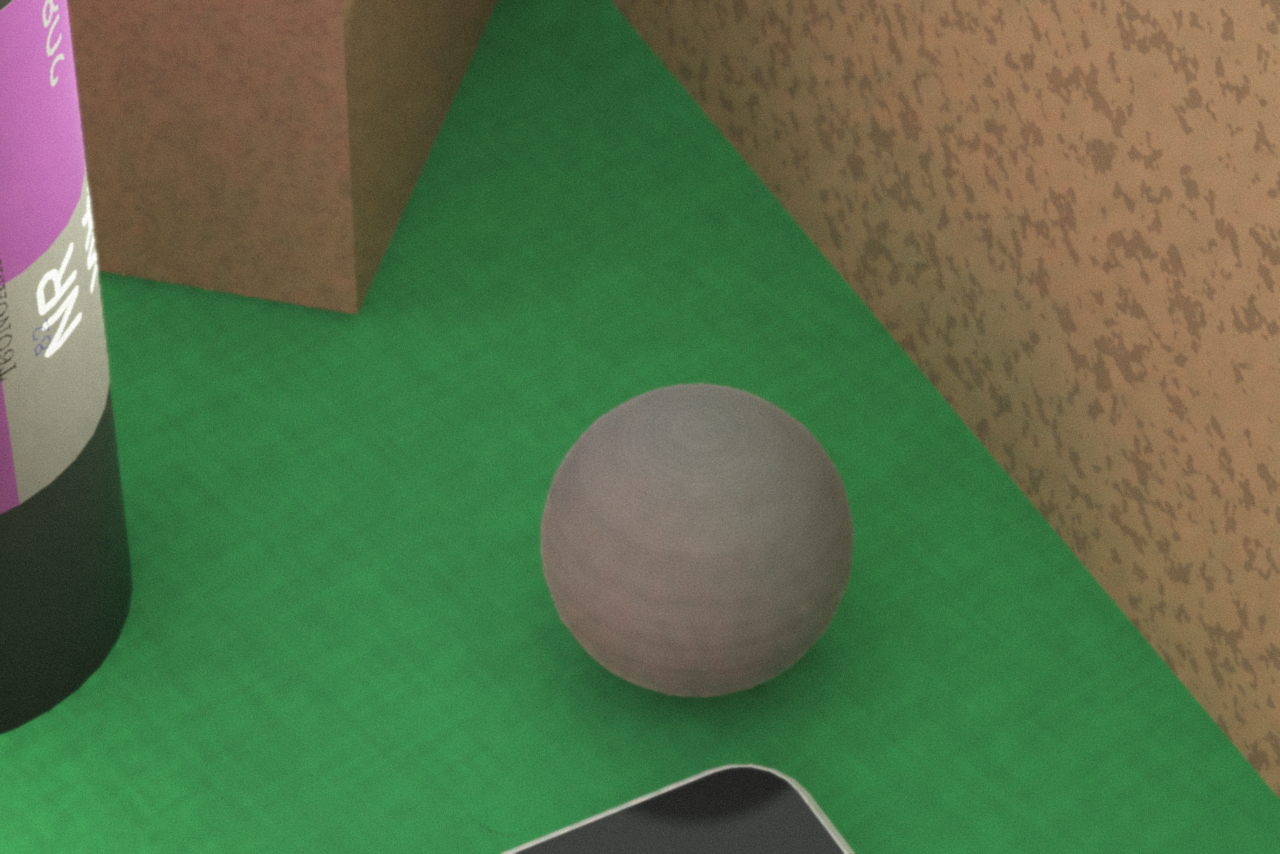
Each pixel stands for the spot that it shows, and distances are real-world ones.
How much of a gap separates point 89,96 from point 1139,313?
0.164 metres

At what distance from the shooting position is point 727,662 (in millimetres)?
472

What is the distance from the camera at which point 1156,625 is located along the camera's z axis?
50.0cm

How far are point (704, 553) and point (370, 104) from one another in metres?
0.108

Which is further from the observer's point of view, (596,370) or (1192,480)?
(596,370)

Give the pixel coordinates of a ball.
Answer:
[697, 540]

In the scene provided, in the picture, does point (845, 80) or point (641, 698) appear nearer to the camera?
point (641, 698)

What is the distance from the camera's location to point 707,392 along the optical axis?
0.480 metres

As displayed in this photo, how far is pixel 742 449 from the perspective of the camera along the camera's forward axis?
470 mm

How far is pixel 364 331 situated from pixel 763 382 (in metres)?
0.062

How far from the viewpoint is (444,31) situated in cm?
57.6

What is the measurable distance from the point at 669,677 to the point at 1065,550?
0.073 meters

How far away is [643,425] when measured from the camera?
0.474 m

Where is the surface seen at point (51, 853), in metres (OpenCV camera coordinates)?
(-0.078, 0.057, 0.472)

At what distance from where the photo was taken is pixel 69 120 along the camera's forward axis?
44.3cm

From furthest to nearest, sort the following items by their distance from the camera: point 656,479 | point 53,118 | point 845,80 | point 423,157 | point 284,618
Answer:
point 423,157 > point 845,80 > point 284,618 > point 656,479 > point 53,118

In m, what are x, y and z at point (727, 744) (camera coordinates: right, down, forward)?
(0.012, 0.044, 0.488)

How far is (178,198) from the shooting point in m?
0.543
